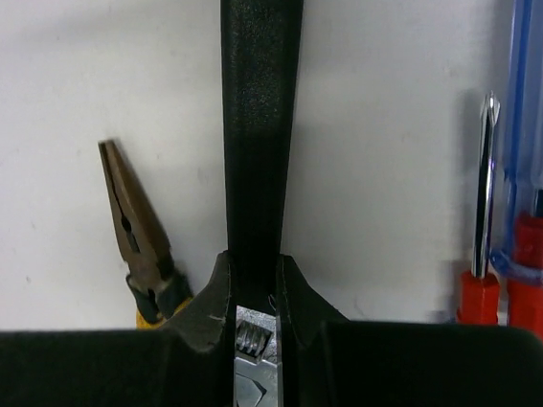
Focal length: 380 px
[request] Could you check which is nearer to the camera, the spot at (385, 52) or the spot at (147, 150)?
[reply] spot at (385, 52)
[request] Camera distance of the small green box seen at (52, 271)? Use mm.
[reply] not in frame
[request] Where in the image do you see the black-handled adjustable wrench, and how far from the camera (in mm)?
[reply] (258, 116), 117 mm
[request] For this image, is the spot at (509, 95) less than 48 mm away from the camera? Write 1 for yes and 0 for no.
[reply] 0
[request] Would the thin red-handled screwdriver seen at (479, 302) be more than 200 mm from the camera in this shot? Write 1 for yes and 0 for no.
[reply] 0
